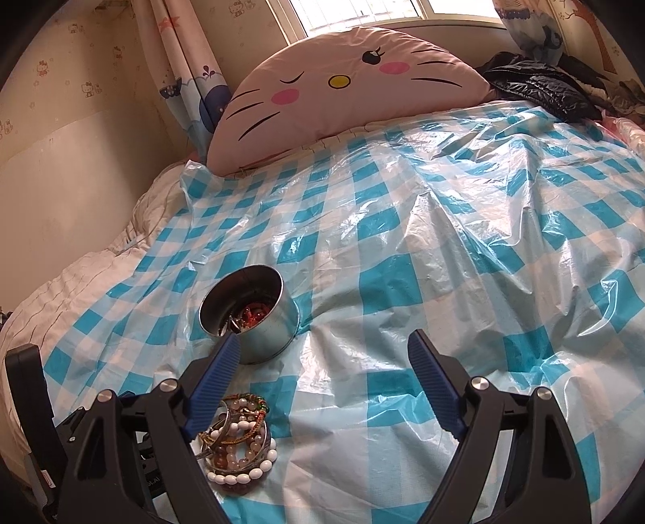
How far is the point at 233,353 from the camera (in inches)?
4.13

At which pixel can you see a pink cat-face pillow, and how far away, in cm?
(347, 93), 66.4 cm

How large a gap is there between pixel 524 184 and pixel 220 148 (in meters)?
0.923

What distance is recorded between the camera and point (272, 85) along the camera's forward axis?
69.3 centimetres

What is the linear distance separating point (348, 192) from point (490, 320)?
345 millimetres

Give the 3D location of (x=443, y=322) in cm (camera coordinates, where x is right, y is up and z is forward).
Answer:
(9.6, -4.2, 18.0)

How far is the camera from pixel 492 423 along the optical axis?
0.049 metres

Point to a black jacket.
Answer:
(540, 91)

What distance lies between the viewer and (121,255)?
1.721 ft

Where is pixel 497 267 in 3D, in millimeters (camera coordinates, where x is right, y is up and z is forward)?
(147, 2, 173)

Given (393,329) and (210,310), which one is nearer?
(393,329)

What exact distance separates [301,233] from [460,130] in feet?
1.620

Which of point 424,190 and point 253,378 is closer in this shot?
point 253,378

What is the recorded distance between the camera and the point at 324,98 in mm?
689

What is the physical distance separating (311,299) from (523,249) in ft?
0.737

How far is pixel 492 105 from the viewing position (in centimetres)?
51.0

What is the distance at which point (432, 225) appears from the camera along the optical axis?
24.7cm

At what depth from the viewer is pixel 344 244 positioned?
12.00 inches

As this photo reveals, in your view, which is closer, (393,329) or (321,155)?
(393,329)

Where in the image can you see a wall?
(73, 161)
